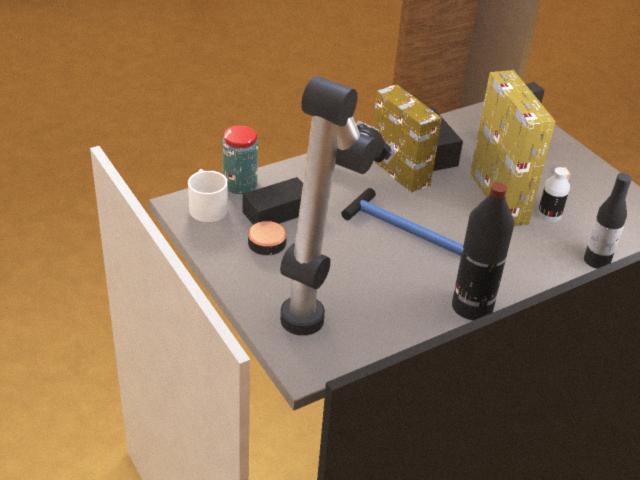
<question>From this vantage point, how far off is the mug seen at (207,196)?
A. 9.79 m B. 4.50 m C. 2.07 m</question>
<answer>C. 2.07 m</answer>
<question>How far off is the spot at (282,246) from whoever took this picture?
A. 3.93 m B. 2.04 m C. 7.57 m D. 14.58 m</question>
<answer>B. 2.04 m</answer>
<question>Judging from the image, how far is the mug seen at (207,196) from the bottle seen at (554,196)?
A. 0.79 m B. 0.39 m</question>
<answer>A. 0.79 m</answer>
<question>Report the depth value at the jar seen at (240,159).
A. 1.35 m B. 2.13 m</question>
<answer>B. 2.13 m</answer>
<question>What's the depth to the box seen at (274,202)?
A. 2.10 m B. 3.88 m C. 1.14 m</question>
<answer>A. 2.10 m</answer>
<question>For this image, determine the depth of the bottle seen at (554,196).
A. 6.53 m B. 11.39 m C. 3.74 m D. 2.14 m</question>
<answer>D. 2.14 m</answer>
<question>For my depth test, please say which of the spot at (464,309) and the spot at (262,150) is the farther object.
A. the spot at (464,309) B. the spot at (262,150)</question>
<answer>B. the spot at (262,150)</answer>
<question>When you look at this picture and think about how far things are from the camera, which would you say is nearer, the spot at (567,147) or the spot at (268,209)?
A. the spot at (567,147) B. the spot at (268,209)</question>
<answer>B. the spot at (268,209)</answer>
